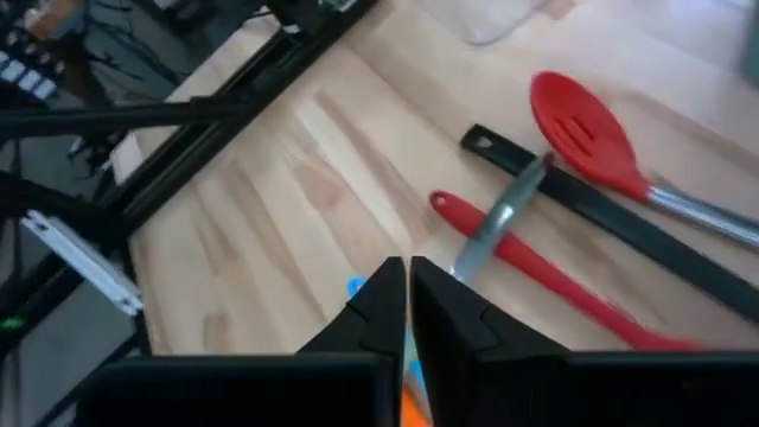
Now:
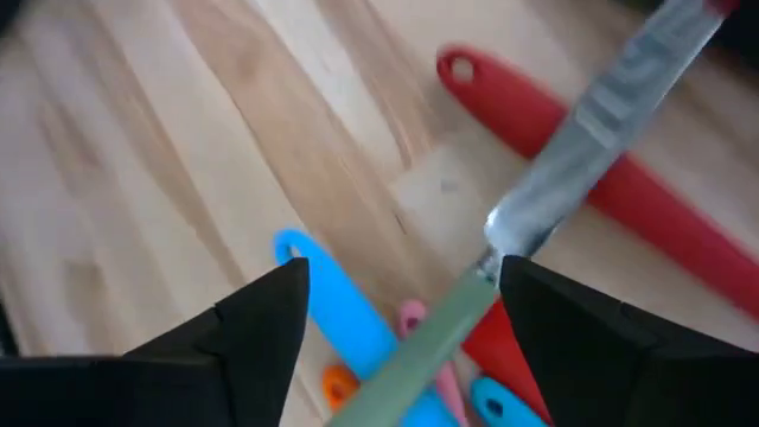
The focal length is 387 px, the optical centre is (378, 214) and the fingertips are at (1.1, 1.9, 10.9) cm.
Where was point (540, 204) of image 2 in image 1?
[472, 256]
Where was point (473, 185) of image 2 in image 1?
[449, 254]
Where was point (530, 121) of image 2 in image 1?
[471, 221]
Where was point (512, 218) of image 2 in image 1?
[465, 262]
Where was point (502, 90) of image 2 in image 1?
[458, 208]
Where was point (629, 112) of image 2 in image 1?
[509, 214]
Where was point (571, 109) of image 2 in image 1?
[488, 215]
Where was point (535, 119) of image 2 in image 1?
[473, 220]
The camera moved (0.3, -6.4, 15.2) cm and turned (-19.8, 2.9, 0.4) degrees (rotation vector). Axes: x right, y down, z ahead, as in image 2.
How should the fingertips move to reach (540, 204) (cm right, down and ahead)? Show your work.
Match in image 1: (472, 256)
Lens distortion: small
With the camera's turn undone = (472, 256) rotated by (19.8, -2.9, -0.4) degrees = (453, 120)
Shift in x = 453 − 540 = -87 px
Pixels from centre = 453 − 378 = 75 px
Depth = (focal length × move right − pixels from centre × move ahead) ÷ shift = (387 × 0.3 − 75 × 15.2) ÷ (-87) = (116.1 − 1140) ÷ (-87) = -1023.9 ÷ (-87) = 11.8 cm
Right of the camera = (x − centre x) × depth ÷ focal length = (540 − 378) × 11.8 ÷ 387 = 4.9 cm
Down from the camera = (y − centre y) × depth ÷ focal length = (204 − 214) × 11.8 ÷ 387 = -0.3 cm
Offset = (right, down, depth) − fingertips = (4.9, -0.3, 11.8) − (1.1, 1.9, 10.9) = (3.8, -2.2, 0.9) cm
Is that point where the fingertips would close? maybe
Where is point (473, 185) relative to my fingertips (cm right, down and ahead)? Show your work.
Match in image 1: (449, 254)
Lens distortion: small
With the camera's turn undone = (449, 254) rotated by (19.8, -2.9, -0.4) degrees = (430, 118)
Shift in y = 118 − 185 = -67 px
Pixels from centre = 118 − 214 = -96 px
Depth = (focal length × move down − pixels from centre × move ahead) ÷ shift = (387 × (-6.4) − (-96) × 15.2) ÷ (-67) = (-2476.8 − (-1459.2)) ÷ (-67) = -1017.6 ÷ (-67) = 15.2 cm
Right of the camera = (x − centre x) × depth ÷ focal length = (473 − 378) × 15.2 ÷ 387 = 3.7 cm
Down from the camera = (y − centre y) × depth ÷ focal length = (185 − 214) × 15.2 ÷ 387 = -1.1 cm
Offset = (right, down, depth) − fingertips = (3.7, -1.1, 15.2) − (1.1, 1.9, 10.9) = (2.6, -3.0, 4.3) cm
Is that point where the fingertips would close? no
